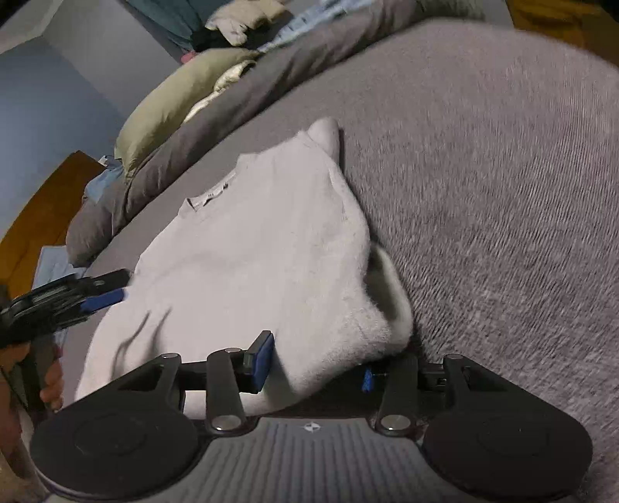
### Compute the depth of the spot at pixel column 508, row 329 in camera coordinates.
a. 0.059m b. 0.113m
b

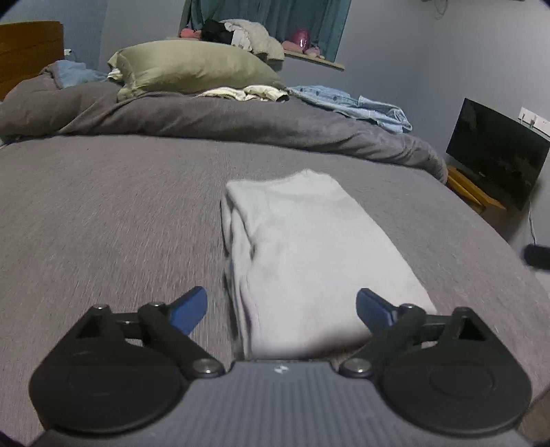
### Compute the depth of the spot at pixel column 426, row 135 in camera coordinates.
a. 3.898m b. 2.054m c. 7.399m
b

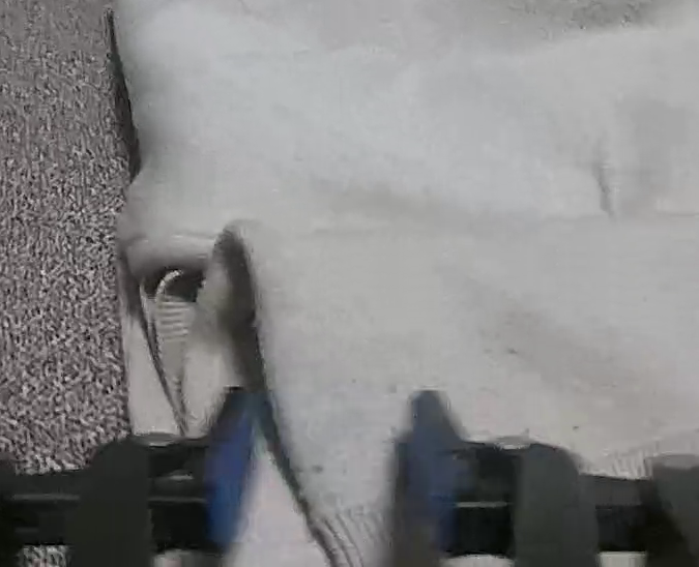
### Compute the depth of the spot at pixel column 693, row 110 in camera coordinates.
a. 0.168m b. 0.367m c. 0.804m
b

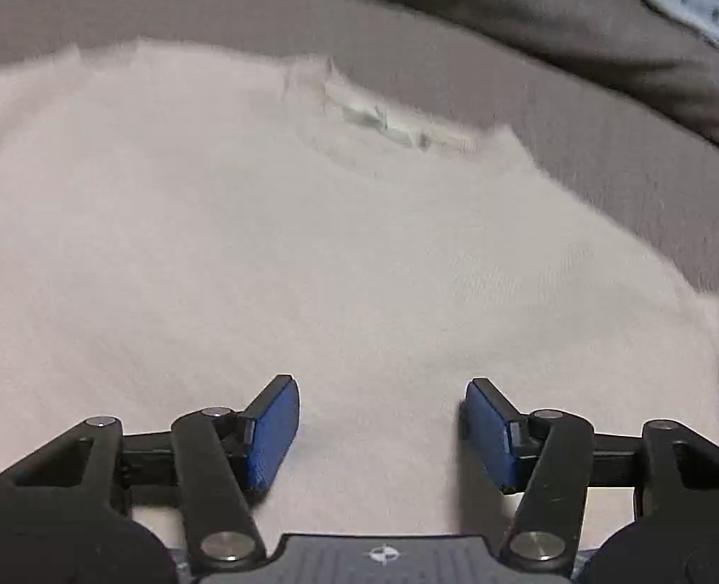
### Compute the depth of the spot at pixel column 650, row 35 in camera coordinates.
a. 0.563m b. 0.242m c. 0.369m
a

